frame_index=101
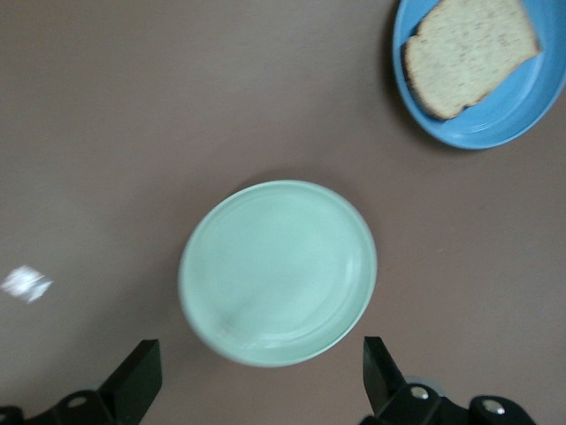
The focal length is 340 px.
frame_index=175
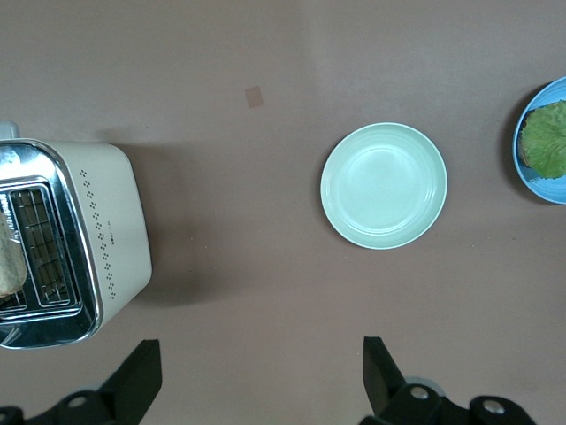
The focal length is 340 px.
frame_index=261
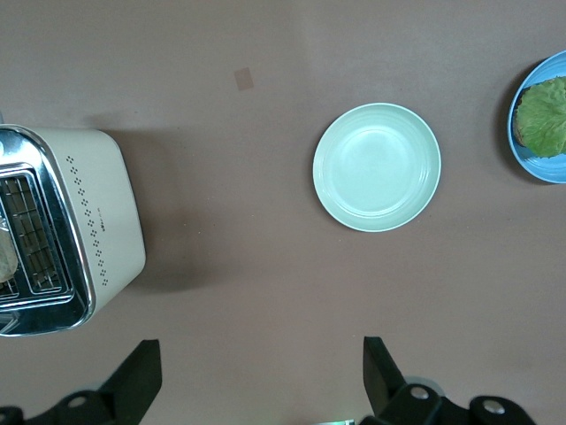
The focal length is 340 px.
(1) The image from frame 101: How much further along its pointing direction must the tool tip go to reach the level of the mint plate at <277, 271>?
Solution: About 202 millimeters.
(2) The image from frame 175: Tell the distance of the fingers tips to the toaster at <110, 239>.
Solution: It's 354 millimeters.
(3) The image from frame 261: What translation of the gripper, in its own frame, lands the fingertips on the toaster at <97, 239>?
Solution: Estimate: 227 millimeters left, 10 millimeters up and 267 millimeters forward.
